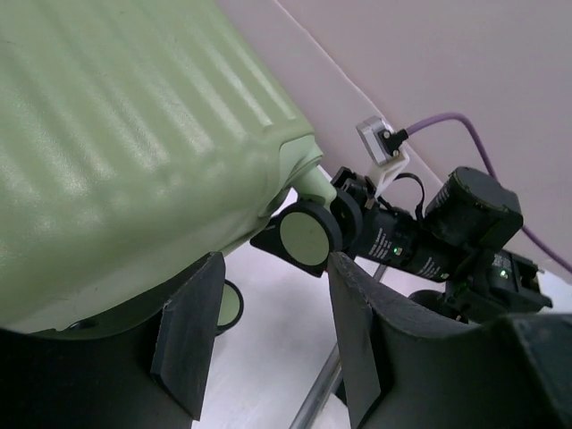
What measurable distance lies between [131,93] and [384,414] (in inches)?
6.86

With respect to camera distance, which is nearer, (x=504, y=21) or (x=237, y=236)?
(x=237, y=236)

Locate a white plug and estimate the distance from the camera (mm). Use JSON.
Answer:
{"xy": [379, 142], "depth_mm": 320}

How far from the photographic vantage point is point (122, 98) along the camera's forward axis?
0.167 metres

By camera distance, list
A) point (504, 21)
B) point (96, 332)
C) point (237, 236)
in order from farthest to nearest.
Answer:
point (504, 21) > point (237, 236) > point (96, 332)

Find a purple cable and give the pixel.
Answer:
(446, 115)

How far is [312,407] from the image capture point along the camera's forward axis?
0.405m

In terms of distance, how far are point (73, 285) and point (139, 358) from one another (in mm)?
85

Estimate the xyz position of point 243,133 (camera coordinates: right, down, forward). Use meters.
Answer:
(-0.027, -0.051, 0.208)

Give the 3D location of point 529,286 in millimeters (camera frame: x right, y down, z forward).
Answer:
(234, 65, 336)

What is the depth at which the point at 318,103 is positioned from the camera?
2.292ft

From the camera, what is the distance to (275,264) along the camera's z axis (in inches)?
19.56

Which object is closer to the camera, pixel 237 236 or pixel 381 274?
pixel 237 236

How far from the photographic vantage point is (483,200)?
0.958 ft

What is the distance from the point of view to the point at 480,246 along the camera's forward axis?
0.321 metres

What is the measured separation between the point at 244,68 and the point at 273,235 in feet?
0.514

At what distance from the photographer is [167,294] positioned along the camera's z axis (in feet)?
0.313

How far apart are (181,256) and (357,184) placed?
178 millimetres

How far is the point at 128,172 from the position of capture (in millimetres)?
148
